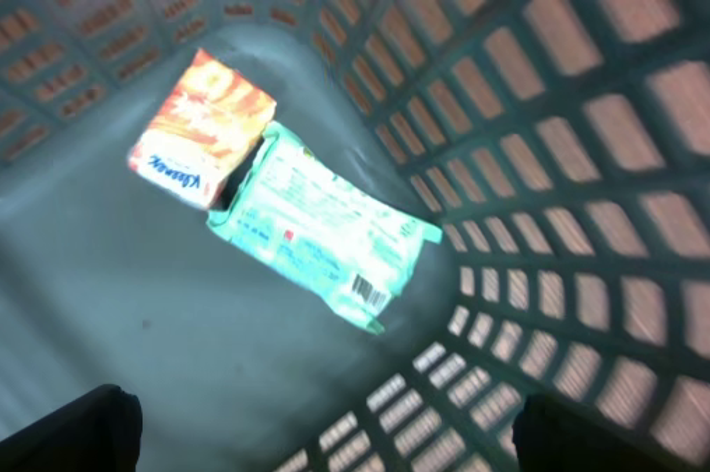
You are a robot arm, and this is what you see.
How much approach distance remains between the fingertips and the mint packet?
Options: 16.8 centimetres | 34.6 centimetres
16.8 centimetres
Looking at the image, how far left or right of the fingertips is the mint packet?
Right 1.1 centimetres.
